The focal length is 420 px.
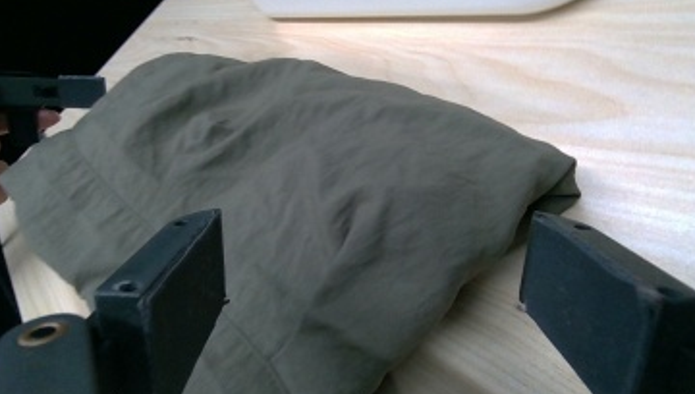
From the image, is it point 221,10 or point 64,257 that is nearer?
point 64,257

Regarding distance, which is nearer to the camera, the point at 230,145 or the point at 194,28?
the point at 230,145

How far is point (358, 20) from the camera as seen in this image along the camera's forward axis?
268 millimetres

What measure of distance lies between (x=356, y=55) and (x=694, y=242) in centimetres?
18.5

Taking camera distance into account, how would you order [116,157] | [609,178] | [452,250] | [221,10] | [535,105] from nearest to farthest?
[452,250] → [609,178] → [535,105] → [116,157] → [221,10]

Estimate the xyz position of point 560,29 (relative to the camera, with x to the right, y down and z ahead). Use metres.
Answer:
(0.090, -0.070, 0.180)

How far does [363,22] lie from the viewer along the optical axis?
10.35 inches

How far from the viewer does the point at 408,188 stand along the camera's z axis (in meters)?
0.118

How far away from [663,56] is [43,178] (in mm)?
275

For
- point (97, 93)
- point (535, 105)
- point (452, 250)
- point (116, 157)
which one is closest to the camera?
point (452, 250)

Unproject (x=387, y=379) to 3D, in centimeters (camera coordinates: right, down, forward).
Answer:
(1.3, 5.9, 13.5)

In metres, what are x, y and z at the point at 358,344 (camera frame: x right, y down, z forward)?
(0.003, 0.039, 0.109)

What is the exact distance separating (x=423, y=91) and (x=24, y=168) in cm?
21.5

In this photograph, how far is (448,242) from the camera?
11.2cm

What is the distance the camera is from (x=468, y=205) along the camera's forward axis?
11.5 centimetres

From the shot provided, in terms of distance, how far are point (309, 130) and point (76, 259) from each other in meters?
0.117

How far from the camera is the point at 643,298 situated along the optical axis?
2.47 inches

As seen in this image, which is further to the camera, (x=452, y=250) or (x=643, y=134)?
(x=643, y=134)

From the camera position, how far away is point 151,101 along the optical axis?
0.206 m

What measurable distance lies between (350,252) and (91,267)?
0.125m

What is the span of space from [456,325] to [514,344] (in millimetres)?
18

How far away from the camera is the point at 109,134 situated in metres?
0.207

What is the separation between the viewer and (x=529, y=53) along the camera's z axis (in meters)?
0.182
